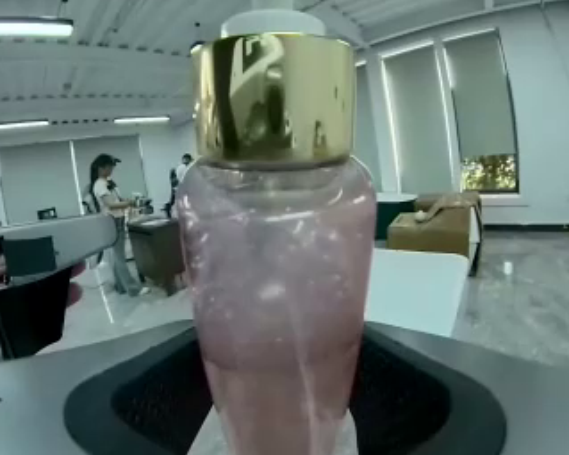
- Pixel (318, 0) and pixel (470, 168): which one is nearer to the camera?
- Pixel (318, 0).
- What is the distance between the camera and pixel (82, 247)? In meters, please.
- Approximately 0.17 m.
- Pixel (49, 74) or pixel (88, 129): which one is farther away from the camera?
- Pixel (88, 129).
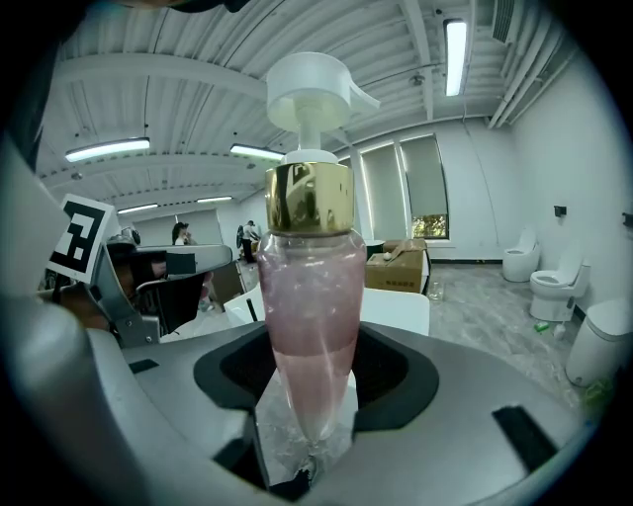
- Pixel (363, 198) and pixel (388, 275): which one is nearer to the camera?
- Pixel (388, 275).
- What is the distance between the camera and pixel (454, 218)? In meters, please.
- Approximately 2.16 m.
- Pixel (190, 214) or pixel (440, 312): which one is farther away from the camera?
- Pixel (190, 214).
